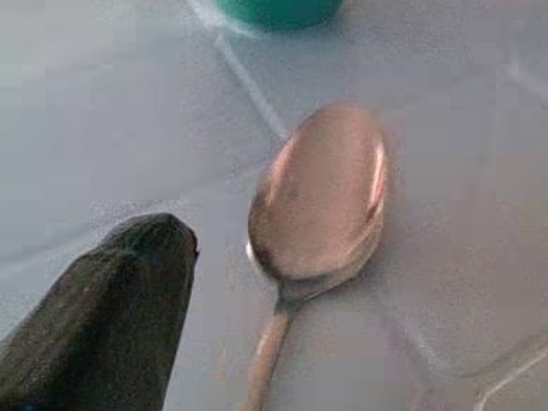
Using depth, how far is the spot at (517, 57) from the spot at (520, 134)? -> 0.054 m
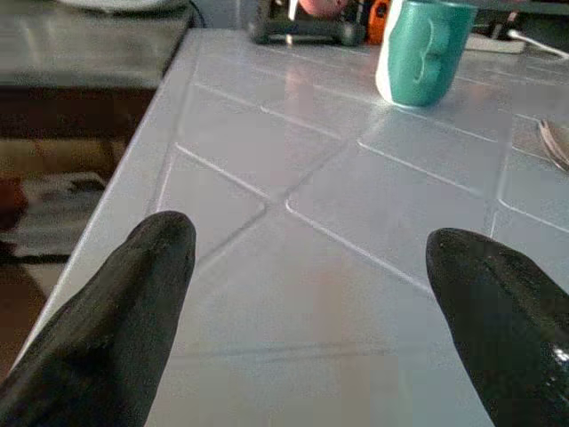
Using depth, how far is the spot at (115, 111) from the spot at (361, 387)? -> 0.405 m
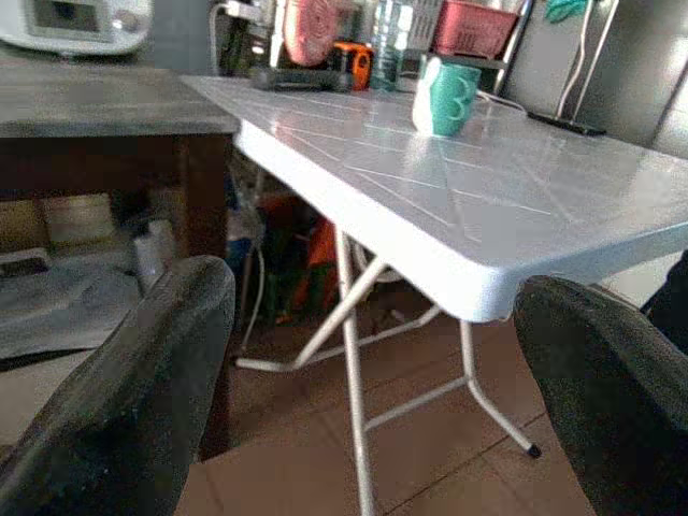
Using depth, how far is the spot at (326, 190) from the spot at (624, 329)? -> 0.347 m
